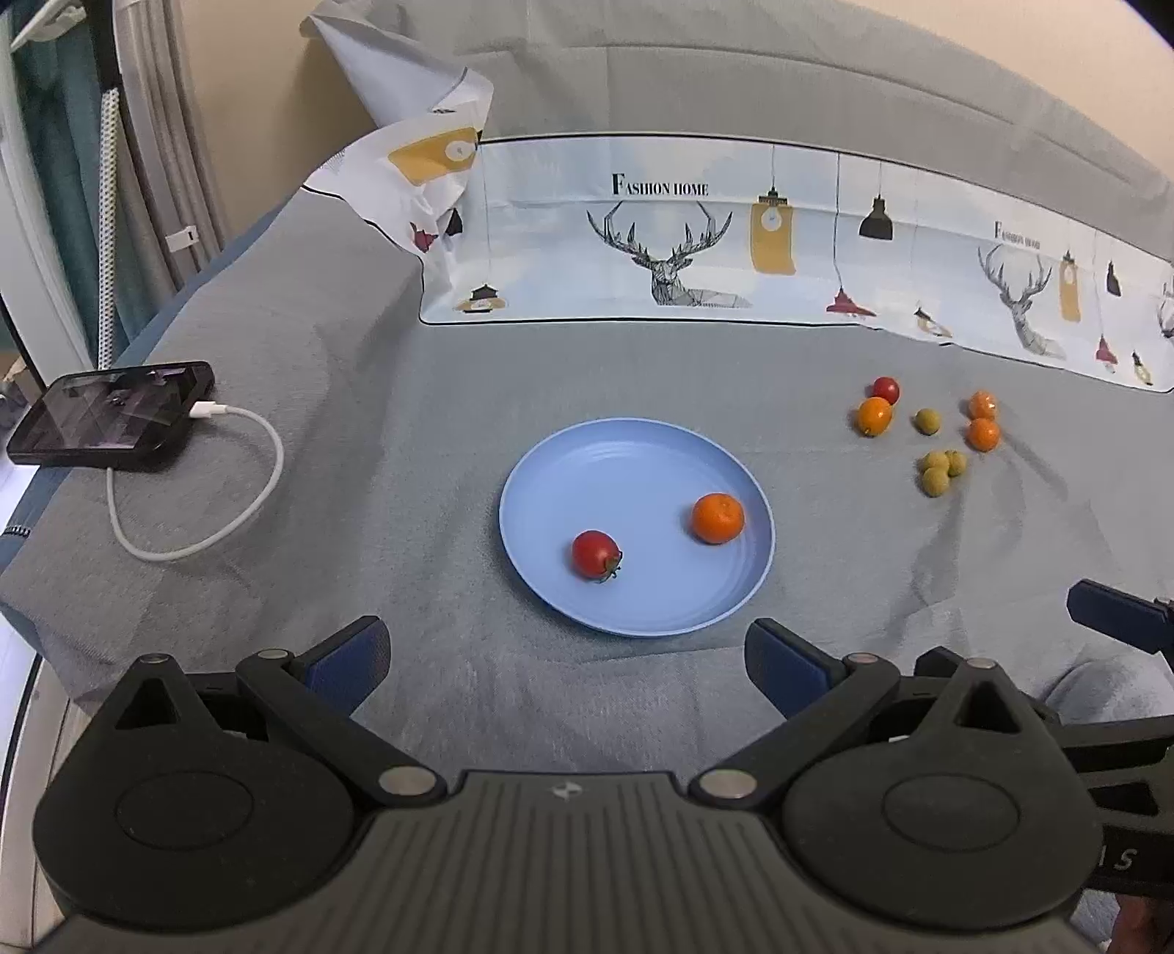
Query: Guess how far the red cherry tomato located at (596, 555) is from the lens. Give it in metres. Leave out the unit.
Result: 0.354
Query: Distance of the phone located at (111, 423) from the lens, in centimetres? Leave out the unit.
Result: 22.1
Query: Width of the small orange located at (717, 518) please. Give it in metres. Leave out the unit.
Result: 0.041
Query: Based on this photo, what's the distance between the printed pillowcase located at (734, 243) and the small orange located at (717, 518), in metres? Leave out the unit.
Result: 0.461
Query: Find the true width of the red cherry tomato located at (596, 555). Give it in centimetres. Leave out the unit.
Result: 3.4
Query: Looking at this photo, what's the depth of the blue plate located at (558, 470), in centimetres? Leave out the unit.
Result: 42.2
